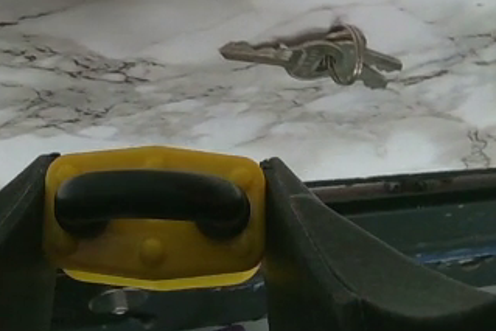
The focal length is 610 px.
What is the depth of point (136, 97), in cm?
20.2
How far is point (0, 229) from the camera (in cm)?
9.6
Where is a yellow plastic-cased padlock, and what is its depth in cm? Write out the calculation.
Pixel: (142, 252)
Opposite edges: (152, 289), (156, 146)
Span in the image = sqrt((156 - 152)^2 + (289 - 146)^2) = 143 px
True span: about 2.9 cm
Distance = focal length * true span / span in the image = 610 * 2.9 / 143 = 12.4 cm
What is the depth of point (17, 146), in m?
0.21
